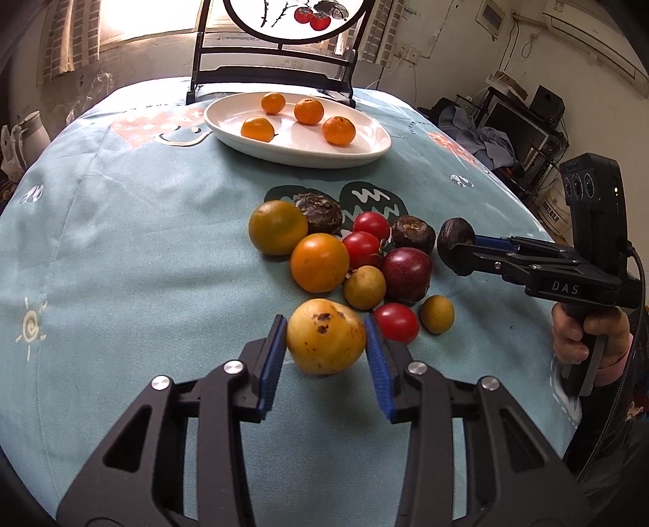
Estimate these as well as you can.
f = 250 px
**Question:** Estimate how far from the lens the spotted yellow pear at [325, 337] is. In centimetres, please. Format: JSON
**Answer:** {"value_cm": 10.3}

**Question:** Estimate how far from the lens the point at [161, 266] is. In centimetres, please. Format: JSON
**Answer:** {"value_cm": 14.1}

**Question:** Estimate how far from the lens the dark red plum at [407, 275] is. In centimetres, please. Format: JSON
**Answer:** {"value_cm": 15.7}

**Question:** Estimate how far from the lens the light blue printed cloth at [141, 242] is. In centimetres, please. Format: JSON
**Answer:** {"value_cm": 14.7}

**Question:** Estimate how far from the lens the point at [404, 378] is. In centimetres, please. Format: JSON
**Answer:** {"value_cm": 7.4}

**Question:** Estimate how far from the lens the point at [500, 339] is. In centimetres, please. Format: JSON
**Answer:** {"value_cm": 17.2}

